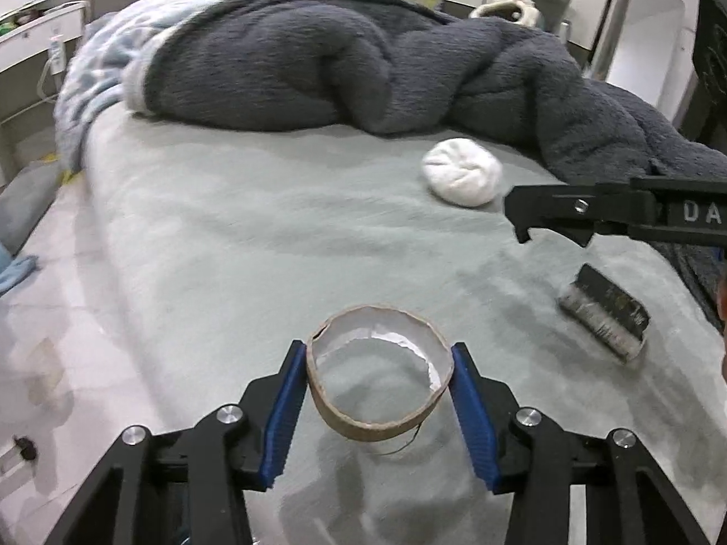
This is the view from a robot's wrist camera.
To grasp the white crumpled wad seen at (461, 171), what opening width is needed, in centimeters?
The white crumpled wad seen at (461, 171) has a width of 7.0 centimeters.
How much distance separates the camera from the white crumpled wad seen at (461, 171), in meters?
The range from the camera to the white crumpled wad seen at (461, 171) is 0.270 meters.
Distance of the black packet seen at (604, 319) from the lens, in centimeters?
Relative to the camera, the black packet seen at (604, 319) sits at a depth of 19.3 centimeters.
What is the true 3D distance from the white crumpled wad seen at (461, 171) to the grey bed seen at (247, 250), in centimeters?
The direct distance between the white crumpled wad seen at (461, 171) and the grey bed seen at (247, 250) works out to 17.8 centimeters.
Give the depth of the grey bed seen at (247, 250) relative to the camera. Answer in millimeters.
The grey bed seen at (247, 250) has a depth from the camera of 217 millimeters.
